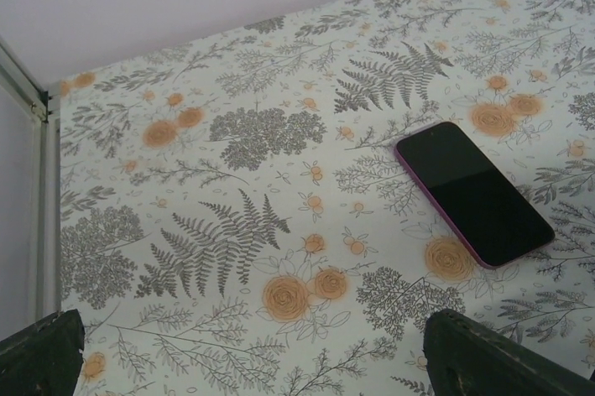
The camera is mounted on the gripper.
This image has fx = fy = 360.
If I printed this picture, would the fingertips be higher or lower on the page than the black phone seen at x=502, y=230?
Lower
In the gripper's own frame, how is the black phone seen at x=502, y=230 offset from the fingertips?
Right: 8.6 inches, then down: 3.3 inches, then forward: 8.1 inches
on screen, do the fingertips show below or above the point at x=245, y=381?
Above
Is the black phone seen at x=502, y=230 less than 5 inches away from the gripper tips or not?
No
